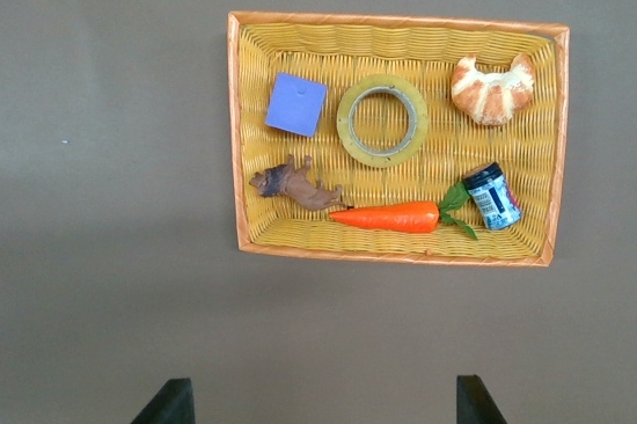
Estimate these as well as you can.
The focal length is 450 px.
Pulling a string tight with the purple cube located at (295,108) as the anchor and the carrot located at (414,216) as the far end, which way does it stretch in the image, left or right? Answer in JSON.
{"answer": "right"}

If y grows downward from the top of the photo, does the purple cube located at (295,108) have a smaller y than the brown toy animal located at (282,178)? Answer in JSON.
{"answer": "yes"}

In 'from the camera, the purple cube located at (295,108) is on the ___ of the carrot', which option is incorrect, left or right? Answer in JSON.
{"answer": "right"}

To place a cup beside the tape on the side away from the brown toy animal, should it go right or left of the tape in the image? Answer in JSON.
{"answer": "right"}

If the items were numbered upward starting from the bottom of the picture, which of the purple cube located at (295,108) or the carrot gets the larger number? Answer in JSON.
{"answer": "the purple cube"}

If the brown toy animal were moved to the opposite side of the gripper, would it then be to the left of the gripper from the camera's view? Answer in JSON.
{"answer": "no"}

